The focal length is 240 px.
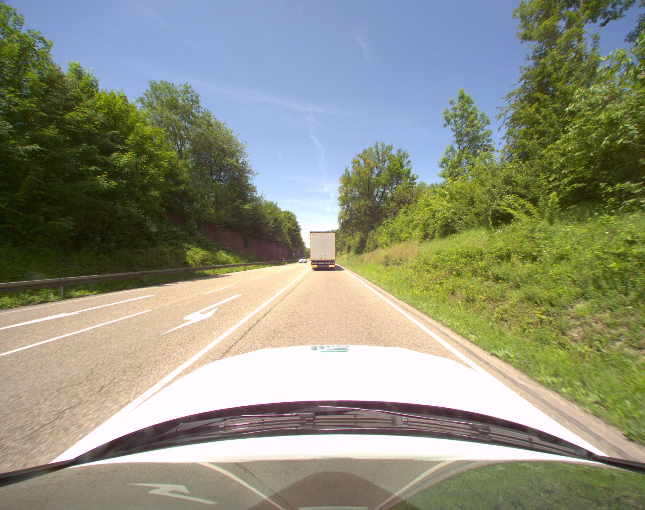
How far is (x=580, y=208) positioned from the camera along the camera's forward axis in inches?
269

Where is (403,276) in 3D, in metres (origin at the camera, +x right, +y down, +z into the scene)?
(4.39, 1.29, 13.92)

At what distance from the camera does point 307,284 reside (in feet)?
42.5

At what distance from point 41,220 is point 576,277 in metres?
18.2

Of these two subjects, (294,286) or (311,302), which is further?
(294,286)

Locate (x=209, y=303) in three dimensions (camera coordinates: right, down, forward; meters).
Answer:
(-3.85, 1.62, 7.92)

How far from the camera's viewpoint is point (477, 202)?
12544mm

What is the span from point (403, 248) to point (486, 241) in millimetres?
8153

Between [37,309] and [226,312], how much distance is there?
6107mm

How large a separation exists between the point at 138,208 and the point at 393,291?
1626 centimetres

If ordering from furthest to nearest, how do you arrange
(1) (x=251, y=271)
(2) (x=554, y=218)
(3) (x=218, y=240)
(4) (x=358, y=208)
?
(4) (x=358, y=208) → (3) (x=218, y=240) → (1) (x=251, y=271) → (2) (x=554, y=218)

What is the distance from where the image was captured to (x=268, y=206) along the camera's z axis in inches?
2077

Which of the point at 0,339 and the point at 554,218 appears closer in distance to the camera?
the point at 0,339

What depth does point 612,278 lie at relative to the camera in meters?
3.98

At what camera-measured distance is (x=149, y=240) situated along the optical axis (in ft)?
66.9

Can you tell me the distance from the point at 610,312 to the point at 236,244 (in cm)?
3945

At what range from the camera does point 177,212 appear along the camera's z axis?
2677 centimetres

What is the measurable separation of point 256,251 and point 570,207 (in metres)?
42.5

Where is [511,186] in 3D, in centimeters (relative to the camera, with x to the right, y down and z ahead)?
(743, -265, 973)

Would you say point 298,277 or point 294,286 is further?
point 298,277

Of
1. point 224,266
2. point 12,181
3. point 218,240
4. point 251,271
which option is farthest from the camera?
point 218,240

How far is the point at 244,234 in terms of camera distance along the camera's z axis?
132 feet

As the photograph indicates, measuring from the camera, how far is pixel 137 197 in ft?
47.7
